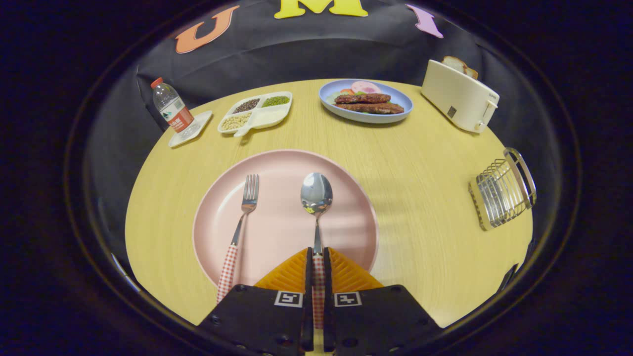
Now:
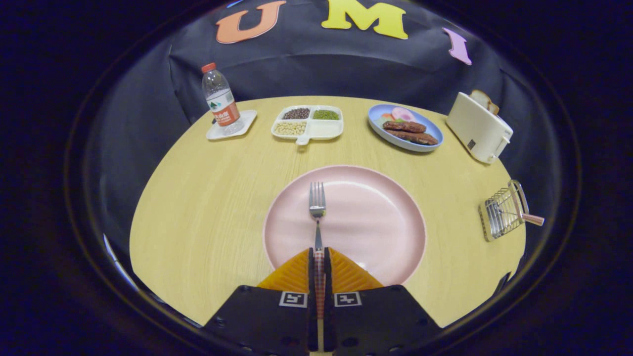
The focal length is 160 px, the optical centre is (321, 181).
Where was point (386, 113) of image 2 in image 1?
[345, 88]
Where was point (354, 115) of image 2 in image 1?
[307, 96]
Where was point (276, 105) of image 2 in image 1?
[232, 101]
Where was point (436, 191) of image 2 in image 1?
[405, 168]
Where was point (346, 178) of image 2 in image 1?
[280, 165]
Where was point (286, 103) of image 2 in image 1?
[240, 97]
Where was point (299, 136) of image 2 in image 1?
[240, 127]
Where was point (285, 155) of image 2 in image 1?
[228, 150]
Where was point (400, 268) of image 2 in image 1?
hidden
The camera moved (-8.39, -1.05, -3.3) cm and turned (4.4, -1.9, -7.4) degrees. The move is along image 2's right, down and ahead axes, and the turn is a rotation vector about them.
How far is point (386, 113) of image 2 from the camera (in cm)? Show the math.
Match in image 1: (345, 88)
Lens distortion: too large to triangulate
Depth ≈ 39.5 cm
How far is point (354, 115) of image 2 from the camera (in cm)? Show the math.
Match in image 1: (307, 96)
Lens distortion: too large to triangulate
Depth ≈ 40.4 cm
